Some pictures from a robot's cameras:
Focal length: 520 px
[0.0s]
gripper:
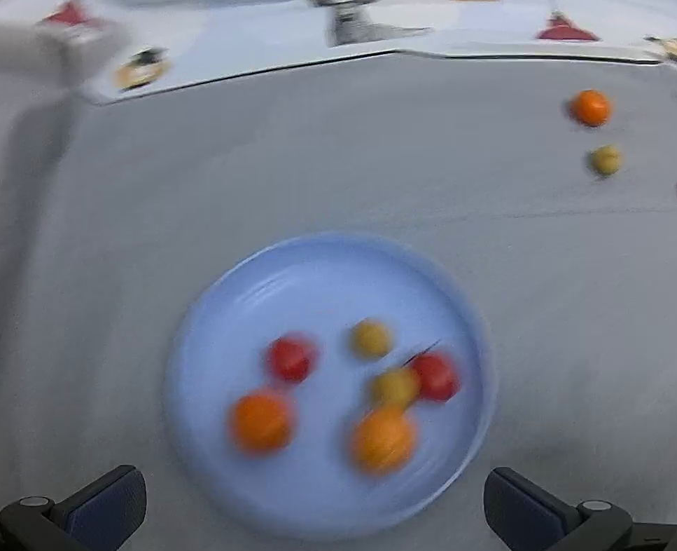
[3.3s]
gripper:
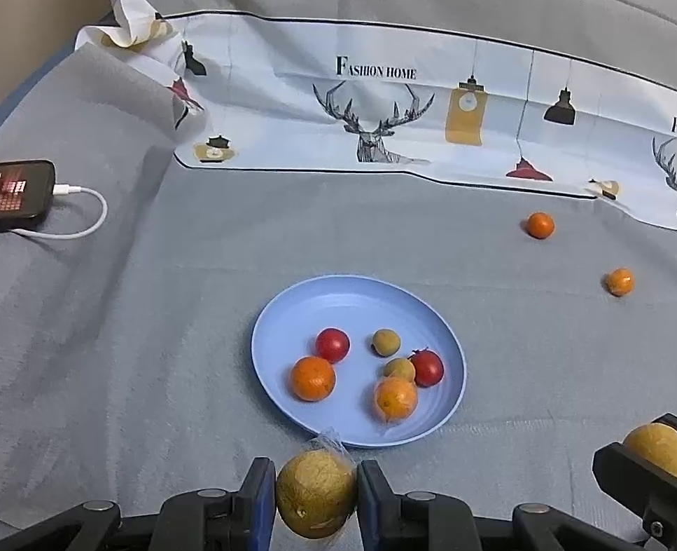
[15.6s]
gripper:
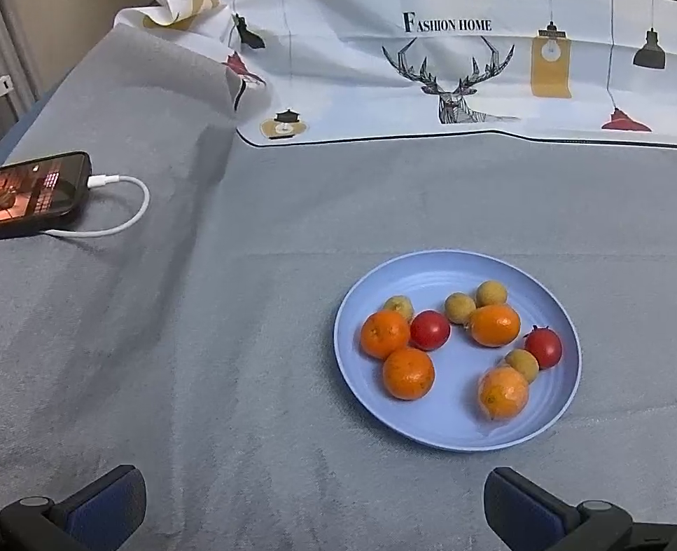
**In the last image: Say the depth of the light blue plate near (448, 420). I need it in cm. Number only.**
35.8

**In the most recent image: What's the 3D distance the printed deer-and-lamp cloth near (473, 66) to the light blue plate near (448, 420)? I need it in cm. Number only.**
53.2

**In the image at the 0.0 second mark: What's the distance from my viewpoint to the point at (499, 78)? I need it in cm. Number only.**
48.2

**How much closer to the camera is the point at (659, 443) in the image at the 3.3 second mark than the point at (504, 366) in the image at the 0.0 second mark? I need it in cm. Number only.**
18.9

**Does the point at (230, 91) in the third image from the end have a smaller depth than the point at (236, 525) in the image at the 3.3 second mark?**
No.

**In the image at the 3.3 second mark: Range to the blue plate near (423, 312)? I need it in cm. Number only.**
51.2

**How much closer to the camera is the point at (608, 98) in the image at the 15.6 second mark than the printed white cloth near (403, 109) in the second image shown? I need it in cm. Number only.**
11.1

